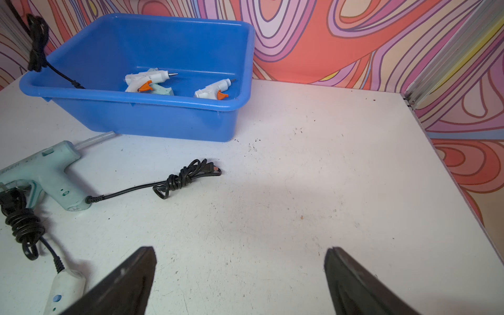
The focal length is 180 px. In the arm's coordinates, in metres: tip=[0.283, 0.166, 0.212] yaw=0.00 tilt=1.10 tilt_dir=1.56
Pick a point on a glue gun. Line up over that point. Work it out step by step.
Glue gun: at (37, 172)
Going straight down, the gripper lands at: (239, 283)
Error right in the image: about -0.365 m
Error up in the image: about 0.147 m
Image right, in the arm's axes = (cos(yaw), sin(yaw)) = (cos(0.00), sin(0.00)) = (1.000, 0.000)
Image up, in the arm's axes = (-sin(yaw), cos(yaw)) = (0.000, 1.000)
Move = error right * image right + error up * image up = -0.365 * (1.000, 0.000) + 0.147 * (0.000, 1.000) = (-0.365, 0.147) m
Target = tip + move = (0.283, 0.166) + (-0.365, 0.147) = (-0.082, 0.313) m
Distance to move = sqrt((-0.365)^2 + 0.147^2) = 0.393 m
Lined up to begin with (within 0.02 m)? 0.393 >= 0.02, so no
